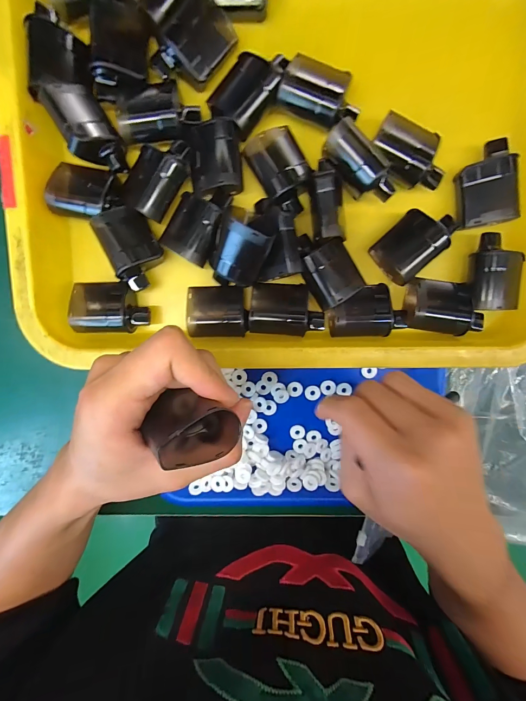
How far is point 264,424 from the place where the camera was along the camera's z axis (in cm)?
28.1

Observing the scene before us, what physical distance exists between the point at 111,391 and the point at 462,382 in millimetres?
281

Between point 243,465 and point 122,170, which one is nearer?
point 122,170

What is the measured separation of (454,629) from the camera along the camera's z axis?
0.768 feet

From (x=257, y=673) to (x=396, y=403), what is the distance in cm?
19.3

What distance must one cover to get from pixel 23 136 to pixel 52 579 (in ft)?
1.07

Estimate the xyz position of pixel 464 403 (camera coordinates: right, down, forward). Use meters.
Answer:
(0.180, 0.048, 0.274)

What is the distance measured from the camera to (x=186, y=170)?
0.21 metres

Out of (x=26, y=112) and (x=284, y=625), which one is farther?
(x=284, y=625)

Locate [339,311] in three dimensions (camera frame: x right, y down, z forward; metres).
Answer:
(0.054, -0.028, 0.218)

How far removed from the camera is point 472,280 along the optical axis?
226 mm

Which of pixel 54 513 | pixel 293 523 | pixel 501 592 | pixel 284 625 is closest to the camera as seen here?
pixel 54 513

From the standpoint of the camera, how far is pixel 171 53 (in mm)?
204

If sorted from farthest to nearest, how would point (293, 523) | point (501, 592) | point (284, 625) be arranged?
point (293, 523) → point (284, 625) → point (501, 592)

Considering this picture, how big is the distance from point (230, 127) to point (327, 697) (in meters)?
0.37

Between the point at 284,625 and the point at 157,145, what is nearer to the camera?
the point at 157,145

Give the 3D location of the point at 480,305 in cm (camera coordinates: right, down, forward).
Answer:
(16.0, -3.3, 22.5)

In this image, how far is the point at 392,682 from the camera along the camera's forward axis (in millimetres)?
200

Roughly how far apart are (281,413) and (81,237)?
0.724 feet

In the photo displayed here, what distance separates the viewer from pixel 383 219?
0.756 feet

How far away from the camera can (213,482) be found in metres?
0.27

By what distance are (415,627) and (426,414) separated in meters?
0.20

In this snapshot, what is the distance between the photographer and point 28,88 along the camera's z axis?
7.86 inches
